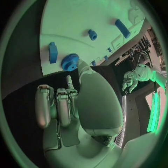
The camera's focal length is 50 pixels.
### For this image, determine the depth of point x=52, y=65.
1) 115 mm
2) 53 mm
3) 253 mm
1

### Quick check: how far is point x=106, y=44 from the gear at x=70, y=62?
1) 678 mm
2) 247 mm
3) 149 mm
4) 410 mm
3

### Depth ordering question: point x=98, y=63 in front of point x=66, y=66 relative to the camera?
1) Yes
2) No
2

### I want to know how far the gear at x=70, y=62 is from the camera.
1) 128 mm
2) 301 mm
3) 461 mm
4) 196 mm
1

